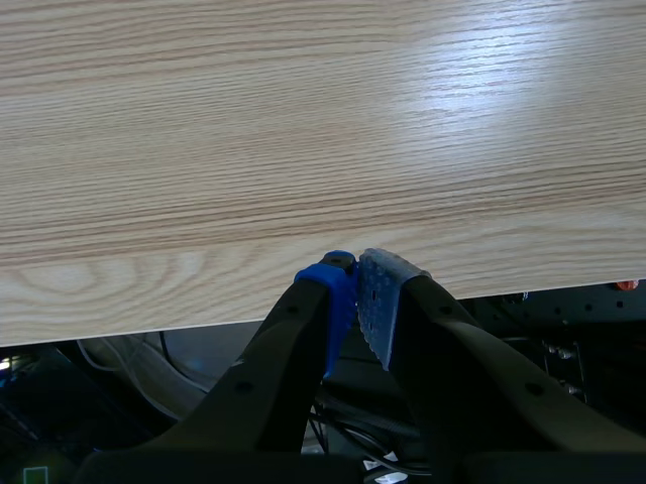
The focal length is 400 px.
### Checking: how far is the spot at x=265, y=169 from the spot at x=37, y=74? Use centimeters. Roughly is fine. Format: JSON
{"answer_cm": 12}

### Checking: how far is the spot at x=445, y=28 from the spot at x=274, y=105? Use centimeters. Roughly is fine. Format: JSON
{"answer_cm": 9}

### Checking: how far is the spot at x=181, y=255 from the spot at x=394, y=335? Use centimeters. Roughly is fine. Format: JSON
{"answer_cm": 12}

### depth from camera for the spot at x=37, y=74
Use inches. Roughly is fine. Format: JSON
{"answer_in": 8}

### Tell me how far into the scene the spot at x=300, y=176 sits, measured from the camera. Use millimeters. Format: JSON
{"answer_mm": 184}

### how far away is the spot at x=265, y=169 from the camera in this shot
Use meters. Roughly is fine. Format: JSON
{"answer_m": 0.19}

